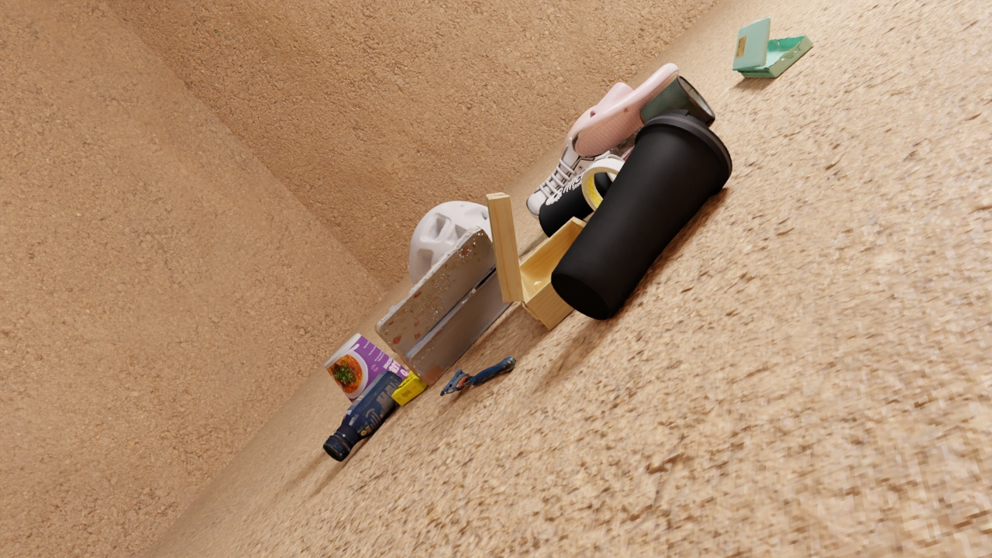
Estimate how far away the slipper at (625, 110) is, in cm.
113.0
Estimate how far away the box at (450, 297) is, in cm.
105.2
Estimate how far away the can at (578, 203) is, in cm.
106.8
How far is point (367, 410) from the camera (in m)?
1.092
